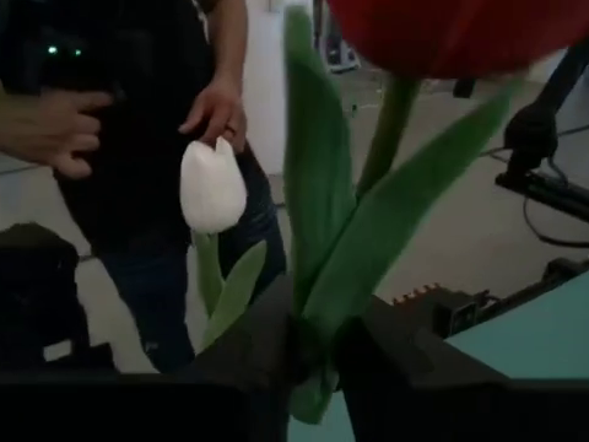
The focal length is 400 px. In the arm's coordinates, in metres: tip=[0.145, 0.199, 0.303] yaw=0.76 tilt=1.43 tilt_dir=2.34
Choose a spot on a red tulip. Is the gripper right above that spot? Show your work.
Red tulip: at (411, 48)
Spot straight below the gripper: (316, 289)
Offset right in the image ≈ 0.016 m
Offset up in the image ≈ -0.011 m, after correcting for the viewing angle (in raw pixels, the point is above the landing spot)
Image right, in the arm's axes = (cos(yaw), sin(yaw)) = (cos(0.76), sin(0.76)) = (0.725, 0.689)
Image up, in the arm's axes = (-sin(yaw), cos(yaw)) = (-0.689, 0.725)
Move = offset right · image right + offset up · image up = 0.016 · (0.725, 0.689) + (-0.011) · (-0.689, 0.725) = (0.019, 0.003) m
New position = tip + move = (0.145, 0.199) + (0.019, 0.003) = (0.164, 0.202) m
Distance to move = √(0.019² + 0.003²) = 0.019 m
Lined up (within 0.02 m)? 0.019 < 0.02, so yes
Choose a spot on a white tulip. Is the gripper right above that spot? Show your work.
White tulip: at (212, 179)
Spot straight below the gripper: (316, 289)
Offset right in the image ≈ -0.043 m
Offset up in the image ≈ 0.093 m
Image right, in the arm's axes = (cos(yaw), sin(yaw)) = (cos(0.76), sin(0.76)) = (0.725, 0.689)
Image up, in the arm's axes = (-sin(yaw), cos(yaw)) = (-0.689, 0.725)
Move = offset right · image right + offset up · image up = -0.043 · (0.725, 0.689) + 0.093 · (-0.689, 0.725) = (-0.095, 0.038) m
New position = tip + move = (0.145, 0.199) + (-0.095, 0.038) = (0.050, 0.237) m
Distance to move = √((-0.095)² + 0.038²) = 0.102 m
Lined up (within 0.02 m)? 0.102 ≥ 0.02, so no
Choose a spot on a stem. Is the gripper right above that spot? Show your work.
Stem: at (400, 112)
Spot straight below the gripper: (316, 289)
Offset right in the image ≈ 0.017 m
Offset up in the image ≈ -0.004 m
Image right, in the arm's axes = (cos(yaw), sin(yaw)) = (cos(0.76), sin(0.76)) = (0.725, 0.689)
Image up, in the arm's axes = (-sin(yaw), cos(yaw)) = (-0.689, 0.725)
Move = offset right · image right + offset up · image up = 0.017 · (0.725, 0.689) + (-0.004) · (-0.689, 0.725) = (0.015, 0.009) m
New position = tip + move = (0.145, 0.199) + (0.015, 0.009) = (0.160, 0.208) m
Distance to move = √(0.015² + 0.009²) = 0.017 m
Lined up (within 0.02 m)? 0.017 < 0.02, so yes
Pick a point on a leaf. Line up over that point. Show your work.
Leaf: at (318, 172)
Spot straight below the gripper: (316, 289)
Offset right in the image ≈ 0.000 m
Offset up in the image ≈ -0.011 m, after correcting for the viewing angle (in raw pixels, the point is above the landing spot)
Image right, in the arm's axes = (cos(yaw), sin(yaw)) = (cos(0.76), sin(0.76)) = (0.725, 0.689)
Image up, in the arm's axes = (-sin(yaw), cos(yaw)) = (-0.689, 0.725)
Move = offset right · image right + offset up · image up = 0.000 · (0.725, 0.689) + (-0.011) · (-0.689, 0.725) = (0.008, -0.008) m
New position = tip + move = (0.145, 0.199) + (0.008, -0.008) = (0.153, 0.191) m
Distance to move = √(0.008² + (-0.008)²) = 0.011 m
Already lined up (within 0.02 m)? 0.011 < 0.02, so yes
